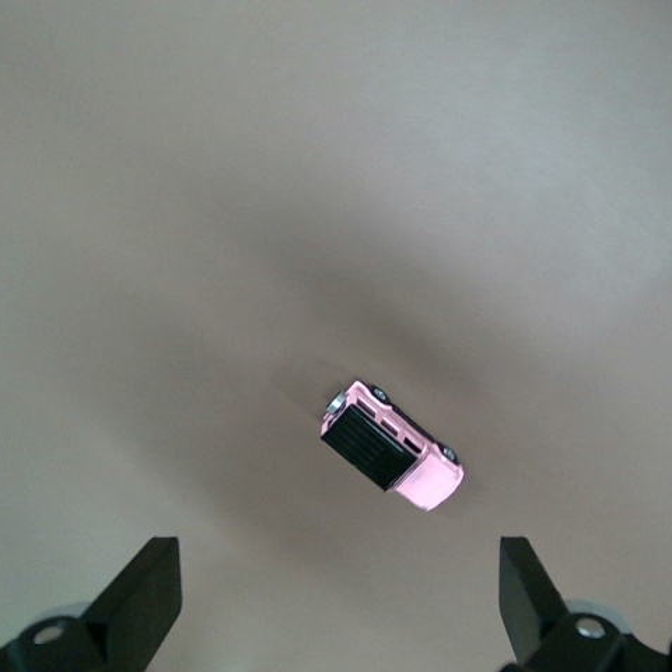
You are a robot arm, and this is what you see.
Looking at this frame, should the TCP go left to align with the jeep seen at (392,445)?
no
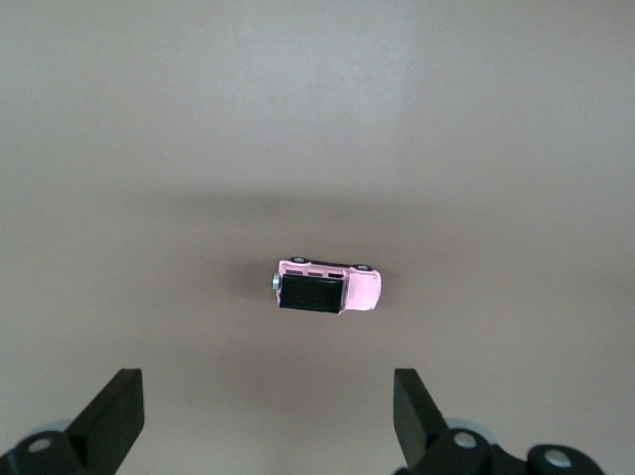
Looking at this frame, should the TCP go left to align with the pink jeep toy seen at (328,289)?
no
